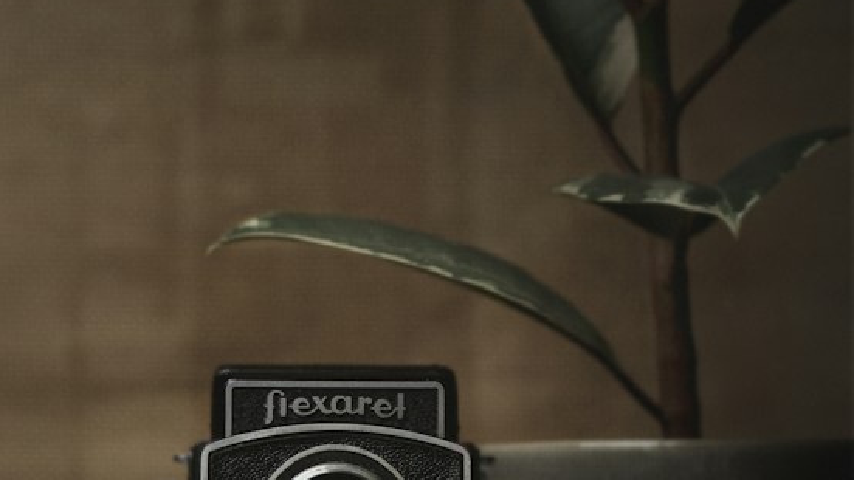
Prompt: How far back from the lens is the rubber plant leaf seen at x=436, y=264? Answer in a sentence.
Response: Relative to the camera, the rubber plant leaf seen at x=436, y=264 sits at a depth of 778 mm.

